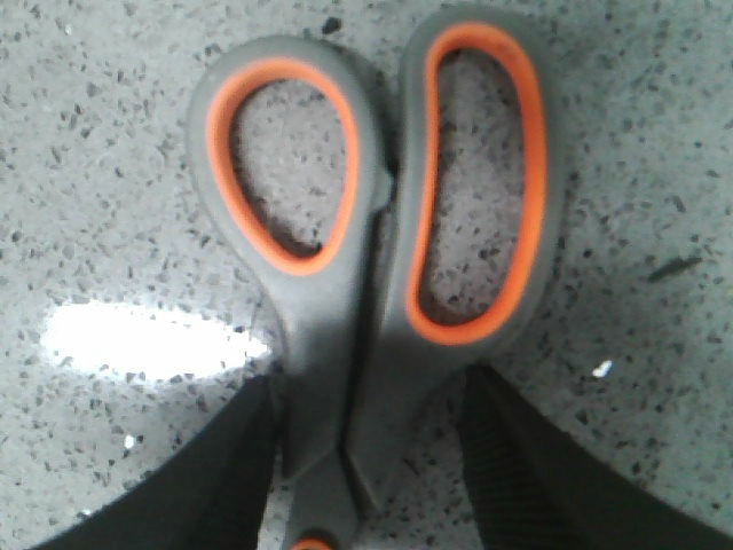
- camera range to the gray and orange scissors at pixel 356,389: 120 mm
